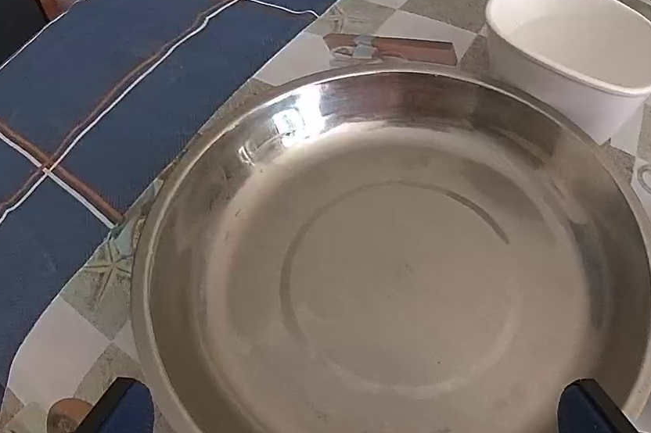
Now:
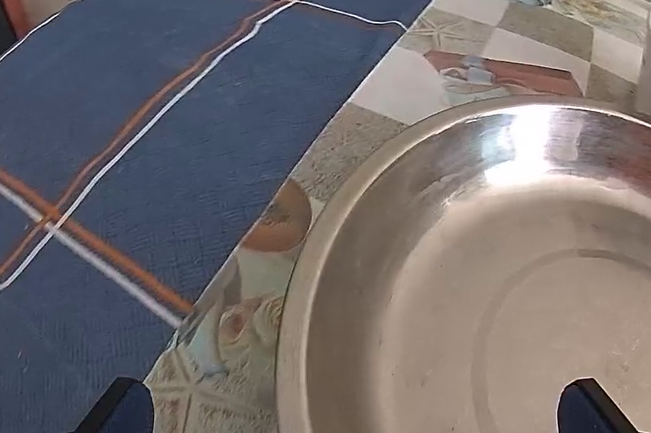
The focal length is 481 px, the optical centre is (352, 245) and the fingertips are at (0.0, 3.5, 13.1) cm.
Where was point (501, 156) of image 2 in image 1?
[341, 112]
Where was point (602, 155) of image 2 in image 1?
[433, 108]
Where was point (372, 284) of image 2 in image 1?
[224, 201]
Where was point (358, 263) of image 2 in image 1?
[209, 190]
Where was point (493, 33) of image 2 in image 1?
[392, 14]
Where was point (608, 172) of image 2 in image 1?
[440, 121]
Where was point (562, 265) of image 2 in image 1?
[380, 191]
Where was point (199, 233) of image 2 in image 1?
[137, 170]
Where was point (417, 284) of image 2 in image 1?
[261, 201]
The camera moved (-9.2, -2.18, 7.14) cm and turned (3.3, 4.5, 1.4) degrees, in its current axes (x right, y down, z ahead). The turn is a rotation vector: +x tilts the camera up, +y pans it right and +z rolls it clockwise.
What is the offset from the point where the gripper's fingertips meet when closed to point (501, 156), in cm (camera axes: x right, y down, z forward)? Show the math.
In image 1: (341, 112)
Lens distortion: small
With the camera's turn undone = (341, 112) rotated by (-3.3, -4.5, -1.4) degrees = (301, 142)
Shift in x = 301 - 501 = -200 px
Pixels from centre = 301 - 352 = -51 px
Depth = (focal length · move right - pixels from centre · move ahead) / shift = (481 · (-9.2) - (-51) · 7.14) / (-200) = (-4425.2 - (-364.14)) / (-200) = -4061.06 / (-200) = 20.3 cm
Right of the camera ≈ 6.6 cm
Down from the camera ≈ -3.9 cm
Offset = (right, down, depth) - fingertips = (6.6, -3.9, 20.3) - (0.0, 3.5, 13.1) = (6.6, -7.4, 7.2) cm
Would the fingertips close on that exact spot? no
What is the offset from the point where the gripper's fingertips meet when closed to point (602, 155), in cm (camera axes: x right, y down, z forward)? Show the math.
In image 1: (433, 108)
Lens distortion: too large to triangulate
Depth ≈ 19.8 cm
Right of the camera ≈ 11.5 cm
Down from the camera ≈ -4.2 cm
Offset = (right, down, depth) - fingertips = (11.5, -4.2, 19.8) - (0.0, 3.5, 13.1) = (11.5, -7.7, 6.7) cm
Would the fingertips close on that exact spot? no
